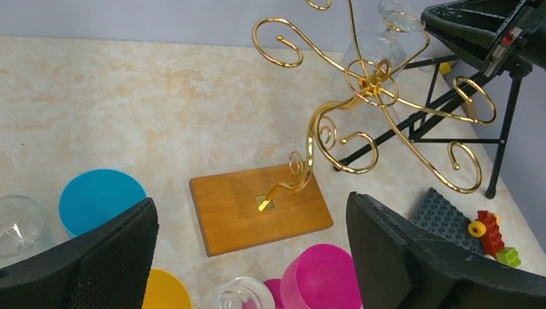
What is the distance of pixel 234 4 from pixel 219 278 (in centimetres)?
48.1

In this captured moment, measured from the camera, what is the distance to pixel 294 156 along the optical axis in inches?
27.41

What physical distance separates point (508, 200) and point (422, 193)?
224mm

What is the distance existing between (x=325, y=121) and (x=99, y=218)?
49.4cm

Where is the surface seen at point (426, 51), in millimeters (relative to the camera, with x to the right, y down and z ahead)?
(394, -263, 994)

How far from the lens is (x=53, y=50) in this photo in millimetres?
634

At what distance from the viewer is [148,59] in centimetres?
69.4

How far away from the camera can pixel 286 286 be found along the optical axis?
1.414 feet

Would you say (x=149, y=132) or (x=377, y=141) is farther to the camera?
(x=377, y=141)

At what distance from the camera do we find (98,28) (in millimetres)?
661

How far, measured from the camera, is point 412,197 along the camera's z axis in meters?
0.744

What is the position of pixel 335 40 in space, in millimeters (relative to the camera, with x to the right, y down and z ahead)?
(140, -257, 865)

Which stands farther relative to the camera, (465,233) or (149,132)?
(465,233)

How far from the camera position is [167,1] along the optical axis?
65.5 cm

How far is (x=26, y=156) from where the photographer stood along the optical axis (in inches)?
20.91

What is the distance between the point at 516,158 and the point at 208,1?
759 mm

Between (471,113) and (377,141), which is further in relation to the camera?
(471,113)

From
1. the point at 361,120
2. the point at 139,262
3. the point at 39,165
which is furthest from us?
the point at 361,120

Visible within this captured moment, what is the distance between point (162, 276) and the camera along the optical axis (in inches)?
14.13

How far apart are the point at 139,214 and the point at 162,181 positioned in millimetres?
480

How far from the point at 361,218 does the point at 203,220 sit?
0.453 meters

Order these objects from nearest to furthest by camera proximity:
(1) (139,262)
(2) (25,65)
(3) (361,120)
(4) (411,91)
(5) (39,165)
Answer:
(1) (139,262)
(5) (39,165)
(2) (25,65)
(3) (361,120)
(4) (411,91)

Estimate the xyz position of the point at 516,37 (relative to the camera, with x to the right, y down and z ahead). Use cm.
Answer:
(22.8, -11.0, 36.5)
